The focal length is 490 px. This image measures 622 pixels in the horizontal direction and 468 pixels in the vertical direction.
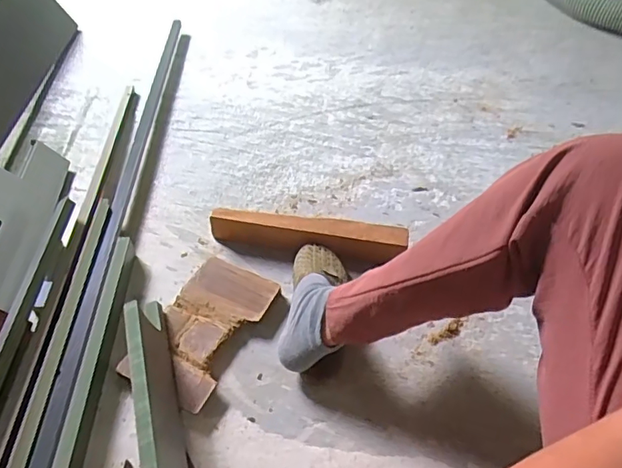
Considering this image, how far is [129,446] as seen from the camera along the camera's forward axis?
587mm

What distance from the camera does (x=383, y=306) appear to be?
0.547m

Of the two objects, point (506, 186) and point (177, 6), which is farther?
point (177, 6)

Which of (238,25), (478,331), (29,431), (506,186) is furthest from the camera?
(238,25)

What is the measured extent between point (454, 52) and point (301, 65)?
1.366ft

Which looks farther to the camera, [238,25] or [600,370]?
[238,25]

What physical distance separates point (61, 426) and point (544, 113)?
44.77 inches

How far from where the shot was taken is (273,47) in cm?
132.2

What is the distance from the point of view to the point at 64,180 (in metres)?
0.920

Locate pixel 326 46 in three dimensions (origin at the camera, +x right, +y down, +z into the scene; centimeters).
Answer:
(4.2, -50.7, 133.5)

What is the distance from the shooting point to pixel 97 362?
2.123 feet

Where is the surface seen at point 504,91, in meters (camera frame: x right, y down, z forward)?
(0.466, -0.342, 1.190)

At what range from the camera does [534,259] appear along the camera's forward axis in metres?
0.459

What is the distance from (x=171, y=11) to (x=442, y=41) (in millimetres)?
772

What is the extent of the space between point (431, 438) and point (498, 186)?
0.328 metres

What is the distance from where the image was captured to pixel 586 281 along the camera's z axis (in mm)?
402

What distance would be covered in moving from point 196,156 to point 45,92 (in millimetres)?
449

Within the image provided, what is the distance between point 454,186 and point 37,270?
732 millimetres

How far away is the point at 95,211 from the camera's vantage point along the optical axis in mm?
828

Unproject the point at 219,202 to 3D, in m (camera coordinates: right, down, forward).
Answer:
(-0.165, -0.058, 0.895)

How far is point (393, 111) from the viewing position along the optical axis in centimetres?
111.9

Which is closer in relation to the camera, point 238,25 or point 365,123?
point 365,123

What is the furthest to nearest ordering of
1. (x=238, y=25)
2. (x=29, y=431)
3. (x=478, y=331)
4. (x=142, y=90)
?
1. (x=238, y=25)
2. (x=142, y=90)
3. (x=478, y=331)
4. (x=29, y=431)
